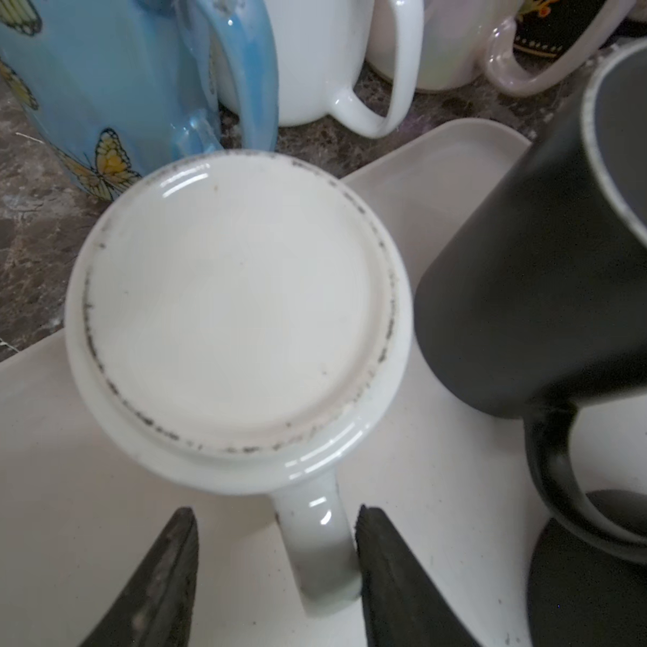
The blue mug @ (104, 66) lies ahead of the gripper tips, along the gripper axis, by 8.7 cm.
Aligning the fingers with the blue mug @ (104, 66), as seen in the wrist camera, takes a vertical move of 10.6 cm up.
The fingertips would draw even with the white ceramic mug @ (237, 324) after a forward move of 1.1 cm.
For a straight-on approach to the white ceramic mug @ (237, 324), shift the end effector 0.8 cm left and 5.1 cm up.
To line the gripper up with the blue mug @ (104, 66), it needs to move 5.7 cm left.
